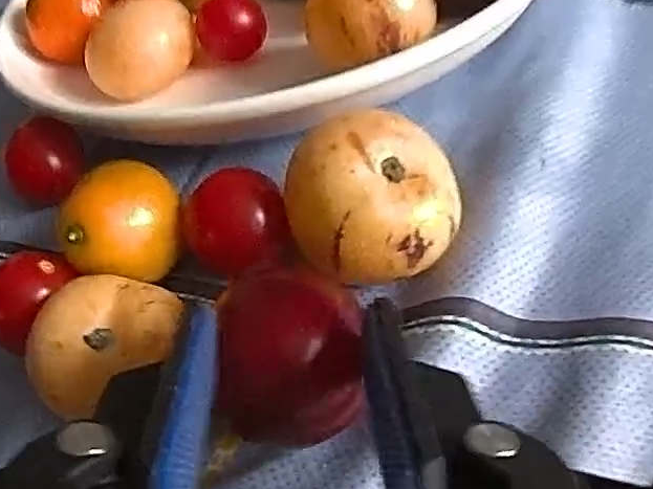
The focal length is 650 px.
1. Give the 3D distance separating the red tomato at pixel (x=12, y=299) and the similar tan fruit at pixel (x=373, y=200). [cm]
approx. 10.1 centimetres
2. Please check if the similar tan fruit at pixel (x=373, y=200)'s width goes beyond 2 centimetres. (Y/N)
Y
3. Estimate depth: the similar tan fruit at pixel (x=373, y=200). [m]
approx. 0.153 metres
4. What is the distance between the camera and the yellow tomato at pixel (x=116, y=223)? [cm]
approx. 17.1 centimetres
